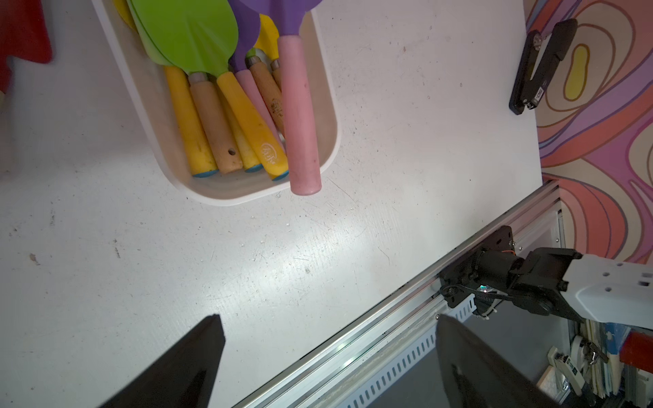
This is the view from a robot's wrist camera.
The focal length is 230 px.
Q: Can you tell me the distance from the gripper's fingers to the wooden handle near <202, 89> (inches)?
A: Estimated at 8.6 in.
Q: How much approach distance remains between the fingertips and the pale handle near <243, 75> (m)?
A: Approximately 0.189 m.
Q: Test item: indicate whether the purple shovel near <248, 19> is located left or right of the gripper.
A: Left, no doubt.
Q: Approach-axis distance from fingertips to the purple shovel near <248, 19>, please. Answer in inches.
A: Still 7.8 in.
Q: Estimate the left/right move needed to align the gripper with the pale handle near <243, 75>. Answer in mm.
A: 82 mm to the left or so.
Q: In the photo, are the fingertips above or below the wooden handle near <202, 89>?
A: The fingertips appear below the wooden handle near <202, 89> in the photo.
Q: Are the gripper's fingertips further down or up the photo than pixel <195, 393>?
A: The gripper's fingertips are further up in the photo.
